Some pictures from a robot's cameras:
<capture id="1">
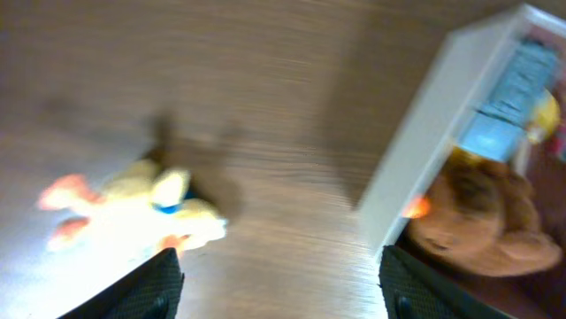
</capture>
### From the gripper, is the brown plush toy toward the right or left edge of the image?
right

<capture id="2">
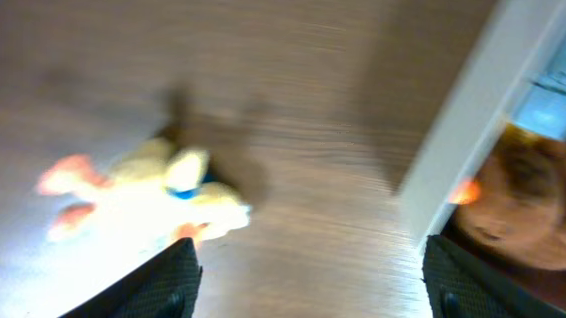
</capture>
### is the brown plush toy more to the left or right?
right

